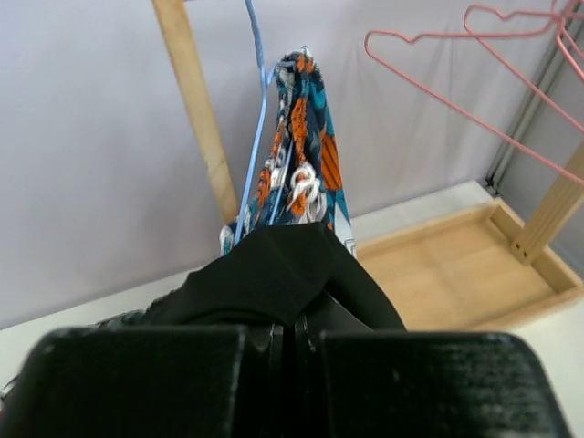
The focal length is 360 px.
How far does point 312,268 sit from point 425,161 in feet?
2.194

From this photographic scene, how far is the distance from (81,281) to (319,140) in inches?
21.59

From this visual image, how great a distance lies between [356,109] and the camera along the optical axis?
1.855 feet

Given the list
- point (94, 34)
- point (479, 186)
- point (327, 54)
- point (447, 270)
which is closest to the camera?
point (94, 34)

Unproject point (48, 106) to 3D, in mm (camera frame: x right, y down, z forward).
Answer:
(-283, -137, 423)

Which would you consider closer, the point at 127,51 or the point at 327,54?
the point at 127,51

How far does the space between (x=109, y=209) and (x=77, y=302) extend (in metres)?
0.264

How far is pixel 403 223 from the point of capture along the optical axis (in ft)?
2.524

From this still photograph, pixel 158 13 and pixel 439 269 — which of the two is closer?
pixel 158 13

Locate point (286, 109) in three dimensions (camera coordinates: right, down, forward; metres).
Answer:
(-0.001, -0.106, 0.341)

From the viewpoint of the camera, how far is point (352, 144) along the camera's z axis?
621 mm

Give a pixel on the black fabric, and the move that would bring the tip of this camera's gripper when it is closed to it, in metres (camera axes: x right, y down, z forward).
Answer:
(274, 274), offset (-0.003, 0.000, -0.033)

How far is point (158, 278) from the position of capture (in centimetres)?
72.7

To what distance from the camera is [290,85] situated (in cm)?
34.2

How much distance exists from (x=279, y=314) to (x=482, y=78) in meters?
0.670

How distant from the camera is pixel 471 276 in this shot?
669mm

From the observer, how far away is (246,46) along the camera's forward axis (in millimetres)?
440

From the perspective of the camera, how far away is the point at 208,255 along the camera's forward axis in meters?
0.726
